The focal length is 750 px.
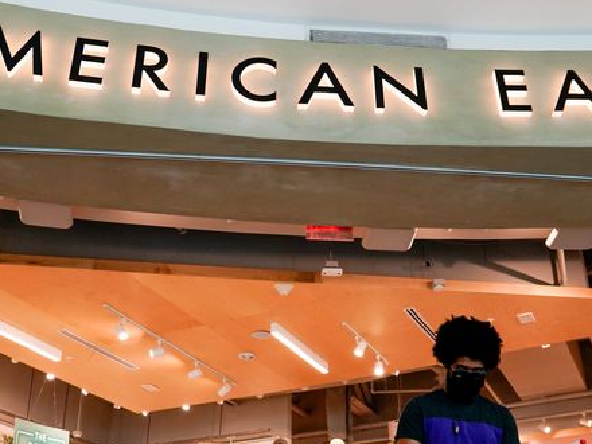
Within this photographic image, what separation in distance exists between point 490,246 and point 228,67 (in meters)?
4.16

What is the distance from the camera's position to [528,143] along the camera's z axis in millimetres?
3578

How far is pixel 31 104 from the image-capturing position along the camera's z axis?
3386mm

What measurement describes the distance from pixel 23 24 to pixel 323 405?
10.7 metres

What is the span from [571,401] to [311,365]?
4871 mm

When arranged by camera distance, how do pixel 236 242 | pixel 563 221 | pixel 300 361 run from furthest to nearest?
pixel 300 361 → pixel 236 242 → pixel 563 221

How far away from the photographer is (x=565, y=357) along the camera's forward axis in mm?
9932

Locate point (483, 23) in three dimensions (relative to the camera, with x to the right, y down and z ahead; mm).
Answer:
(1034, -1090, 4209)

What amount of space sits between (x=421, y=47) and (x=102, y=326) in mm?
5052

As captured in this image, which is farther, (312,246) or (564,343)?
(564,343)

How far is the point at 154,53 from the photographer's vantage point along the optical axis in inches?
147

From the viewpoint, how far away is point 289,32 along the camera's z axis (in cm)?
415

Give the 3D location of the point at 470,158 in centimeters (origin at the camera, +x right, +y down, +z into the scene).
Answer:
(84, -31, 364)

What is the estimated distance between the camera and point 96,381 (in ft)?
30.5

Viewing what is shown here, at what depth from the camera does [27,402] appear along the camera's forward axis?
10.8 m

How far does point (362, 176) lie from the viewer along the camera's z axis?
146 inches

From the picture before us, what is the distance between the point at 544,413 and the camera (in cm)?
1140

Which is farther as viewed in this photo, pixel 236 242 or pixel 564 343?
pixel 564 343

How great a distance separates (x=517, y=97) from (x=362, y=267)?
3262 mm

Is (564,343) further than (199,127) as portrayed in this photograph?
Yes

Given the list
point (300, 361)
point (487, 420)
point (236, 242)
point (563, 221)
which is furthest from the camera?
point (300, 361)

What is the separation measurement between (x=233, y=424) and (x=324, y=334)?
14.7ft

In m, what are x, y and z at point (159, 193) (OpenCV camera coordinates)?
(-0.71, -0.15, 3.90)
